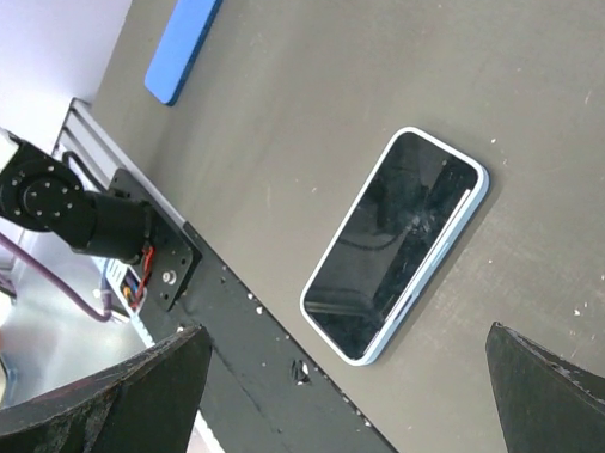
> What is the distance that the fingertips are from the phone near (422, 191)? Answer in a sentence.
Measured at the fingertips, my distance to the phone near (422, 191) is 6.5 inches.
